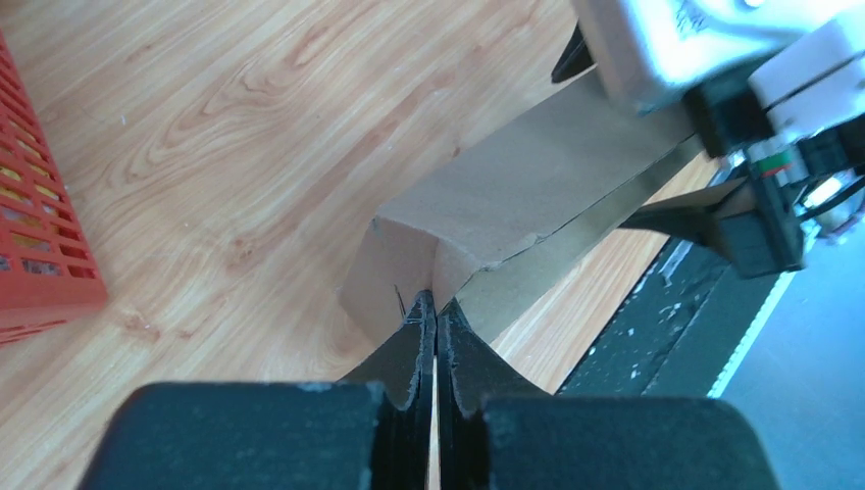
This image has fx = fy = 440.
Measured at the fingertips, my distance to the basket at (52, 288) is 23 centimeters.
